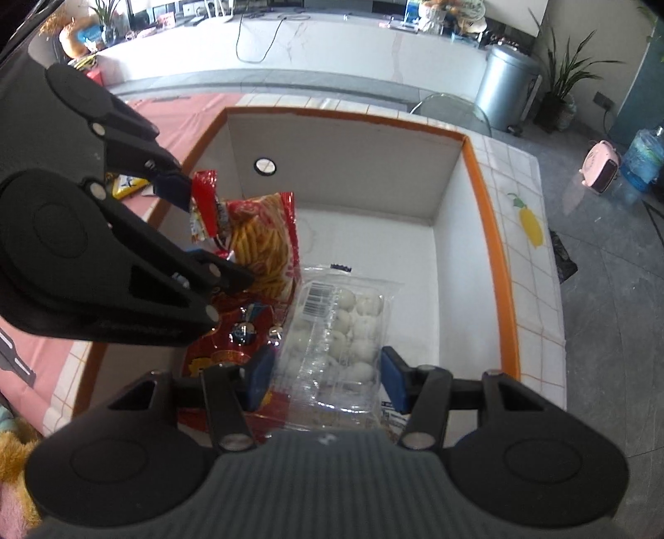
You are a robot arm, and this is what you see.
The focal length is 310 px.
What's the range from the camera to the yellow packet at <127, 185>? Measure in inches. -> 12.7
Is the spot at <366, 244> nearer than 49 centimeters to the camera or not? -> yep
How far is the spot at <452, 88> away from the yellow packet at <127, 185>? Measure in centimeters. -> 158.0
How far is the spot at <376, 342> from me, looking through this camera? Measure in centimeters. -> 13.9
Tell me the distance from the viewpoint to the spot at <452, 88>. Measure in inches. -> 51.1
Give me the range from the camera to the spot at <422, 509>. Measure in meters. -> 0.042
